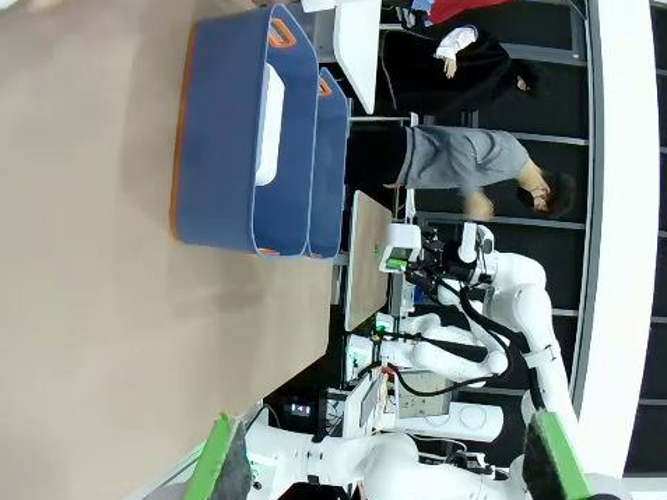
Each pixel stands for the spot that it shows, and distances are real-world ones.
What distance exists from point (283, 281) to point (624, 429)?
4100 millimetres

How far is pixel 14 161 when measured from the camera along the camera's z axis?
30.2 cm

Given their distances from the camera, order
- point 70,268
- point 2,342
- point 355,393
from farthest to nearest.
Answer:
point 355,393, point 70,268, point 2,342

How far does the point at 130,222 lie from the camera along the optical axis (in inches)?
17.63

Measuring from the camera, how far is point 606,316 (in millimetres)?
3866

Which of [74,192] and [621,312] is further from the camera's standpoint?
[621,312]

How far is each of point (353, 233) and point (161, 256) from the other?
1.581 metres

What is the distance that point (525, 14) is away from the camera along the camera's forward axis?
4.408m

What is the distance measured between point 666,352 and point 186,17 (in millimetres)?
4517

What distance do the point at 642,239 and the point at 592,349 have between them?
42.51 inches

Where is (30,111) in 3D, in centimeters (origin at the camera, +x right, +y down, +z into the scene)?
(-21.8, -10.5, 31.0)

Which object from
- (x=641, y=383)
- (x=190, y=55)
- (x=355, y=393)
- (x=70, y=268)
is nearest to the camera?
(x=70, y=268)

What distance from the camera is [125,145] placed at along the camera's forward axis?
0.433 metres

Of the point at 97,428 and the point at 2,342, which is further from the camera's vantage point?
the point at 97,428

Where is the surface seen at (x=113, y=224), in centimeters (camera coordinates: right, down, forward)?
(-19.6, -2.7, 42.3)

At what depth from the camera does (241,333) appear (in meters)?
0.711

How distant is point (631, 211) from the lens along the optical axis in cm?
388.6

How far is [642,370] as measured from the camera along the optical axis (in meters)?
3.705

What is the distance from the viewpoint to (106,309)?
41.3 cm

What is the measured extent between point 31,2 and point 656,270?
181.38 inches

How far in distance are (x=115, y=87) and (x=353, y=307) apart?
1.793 metres

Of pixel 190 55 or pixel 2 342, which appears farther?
pixel 190 55

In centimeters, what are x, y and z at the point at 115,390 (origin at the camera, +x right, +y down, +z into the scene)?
(-20.2, 12.3, 42.1)
